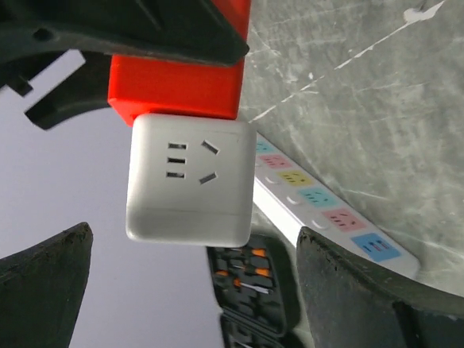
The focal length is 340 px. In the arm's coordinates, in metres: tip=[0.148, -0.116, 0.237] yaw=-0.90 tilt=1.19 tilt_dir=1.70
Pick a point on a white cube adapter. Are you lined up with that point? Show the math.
White cube adapter: pixel (193, 152)
Going straight down, the gripper lands at: (194, 233)
Gap right in the picture ~ -0.013 m
Gap up in the picture ~ 0.032 m
Picture right, in the arm's axes = (cos(yaw), sin(yaw)) = (cos(-0.90), sin(-0.90)) = (0.622, -0.783)
Picture up, in the arm's axes = (-sin(yaw), cos(yaw)) = (0.783, 0.622)
Move = gap right * picture right + gap up * picture up = -0.013 * (0.622, -0.783) + 0.032 * (0.783, 0.622) = (0.017, 0.030) m
New position = tip + move = (0.148, -0.116) + (0.017, 0.030) = (0.165, -0.086) m
Length of the move = sqrt(0.017**2 + 0.030**2) = 0.034 m
Lined up (within 0.02 m)? 0.034 >= 0.02, so no
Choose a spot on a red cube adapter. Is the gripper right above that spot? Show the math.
Red cube adapter: pixel (156, 87)
Going straight down, the gripper lands at: (194, 233)
Gap right in the picture ~ -0.031 m
Gap up in the picture ~ 0.059 m
Picture right, in the arm's axes = (cos(yaw), sin(yaw)) = (cos(-0.90), sin(-0.90)) = (0.622, -0.783)
Picture up, in the arm's axes = (-sin(yaw), cos(yaw)) = (0.783, 0.622)
Move = gap right * picture right + gap up * picture up = -0.031 * (0.622, -0.783) + 0.059 * (0.783, 0.622) = (0.027, 0.061) m
New position = tip + move = (0.148, -0.116) + (0.027, 0.061) = (0.175, -0.055) m
Length of the move = sqrt(0.027**2 + 0.061**2) = 0.067 m
Lined up (within 0.02 m)? 0.067 >= 0.02, so no
